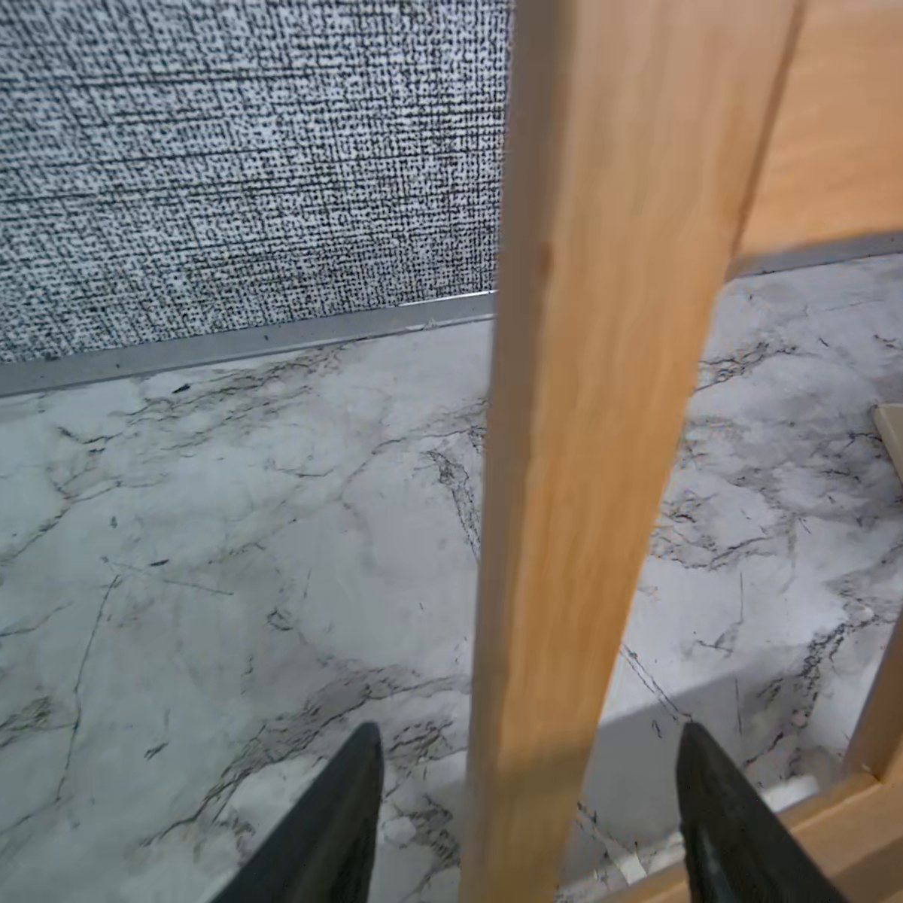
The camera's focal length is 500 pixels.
The sideways correction needed to align the end effector with the wooden easel is 1.7cm right.
